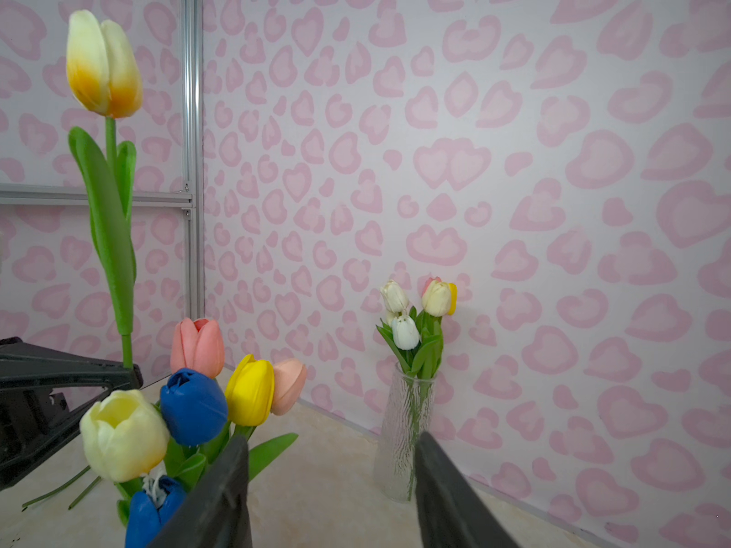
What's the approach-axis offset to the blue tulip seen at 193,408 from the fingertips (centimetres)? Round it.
About 6 centimetres.
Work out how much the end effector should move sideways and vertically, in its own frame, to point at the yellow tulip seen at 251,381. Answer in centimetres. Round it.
It's 5 centimetres to the left and 7 centimetres down.
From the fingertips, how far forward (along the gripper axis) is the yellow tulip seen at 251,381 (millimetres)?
It's 100 millimetres.
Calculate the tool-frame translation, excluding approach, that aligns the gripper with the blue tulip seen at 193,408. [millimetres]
Aligning the claw with the blue tulip seen at 193,408 in gripper coordinates takes 71 millimetres to the left and 46 millimetres down.
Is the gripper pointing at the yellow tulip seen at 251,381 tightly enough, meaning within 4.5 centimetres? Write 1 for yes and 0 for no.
0
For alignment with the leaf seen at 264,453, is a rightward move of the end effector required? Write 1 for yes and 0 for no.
0
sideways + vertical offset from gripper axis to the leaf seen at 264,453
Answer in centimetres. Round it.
In the tool frame, pointing the fingers straight at the leaf seen at 264,453 calls for a shift of 5 centimetres to the left and 13 centimetres down.
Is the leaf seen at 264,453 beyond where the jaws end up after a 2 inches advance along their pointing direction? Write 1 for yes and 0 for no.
1
